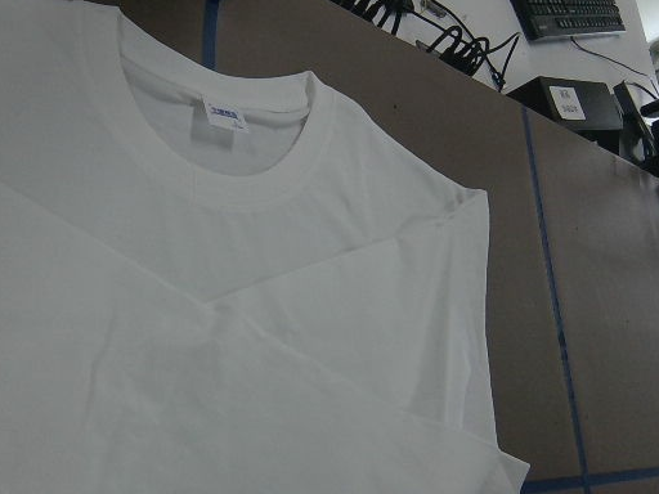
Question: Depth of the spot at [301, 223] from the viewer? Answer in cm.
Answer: around 41.9 centimetres

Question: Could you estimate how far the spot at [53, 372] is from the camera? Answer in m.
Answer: around 0.283 metres

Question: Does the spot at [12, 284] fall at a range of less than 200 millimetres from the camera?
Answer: no

